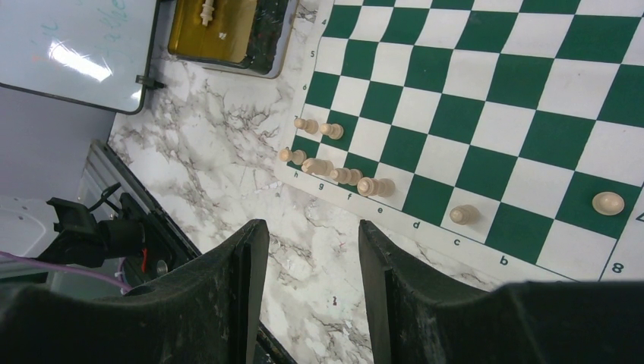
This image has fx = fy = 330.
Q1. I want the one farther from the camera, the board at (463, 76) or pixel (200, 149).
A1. Pixel (200, 149)

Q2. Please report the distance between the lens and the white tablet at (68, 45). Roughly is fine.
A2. ~20 inches

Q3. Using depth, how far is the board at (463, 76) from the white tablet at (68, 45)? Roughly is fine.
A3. ~23 inches

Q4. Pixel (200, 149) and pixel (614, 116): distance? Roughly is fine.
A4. ~18 inches

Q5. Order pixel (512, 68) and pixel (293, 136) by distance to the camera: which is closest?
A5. Pixel (512, 68)

